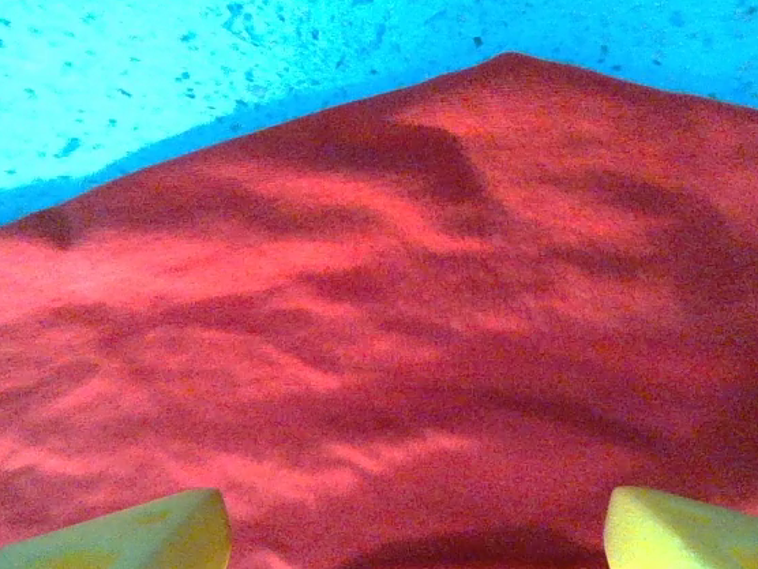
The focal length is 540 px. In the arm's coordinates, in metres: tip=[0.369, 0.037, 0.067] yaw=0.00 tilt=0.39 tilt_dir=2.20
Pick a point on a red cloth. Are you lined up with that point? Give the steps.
Red cloth: pixel (426, 315)
Spot straight below the gripper: (462, 417)
Offset right in the picture ≈ -0.009 m
Offset up in the picture ≈ 0.028 m
Picture right, in the arm's axes = (cos(yaw), sin(yaw)) = (cos(0.00), sin(0.00)) = (1.000, 0.000)
Picture up, in the arm's axes = (-sin(yaw), cos(yaw)) = (0.000, 1.000)
Move = offset right · picture right + offset up · picture up = -0.009 · (1.000, 0.000) + 0.028 · (0.000, 1.000) = (-0.009, 0.028) m
Target = tip + move = (0.369, 0.037) + (-0.009, 0.028) = (0.360, 0.065) m
Distance to move = √((-0.009)² + 0.028²) = 0.029 m
Lined up (within 0.02 m)? 0.029 ≥ 0.02, so no
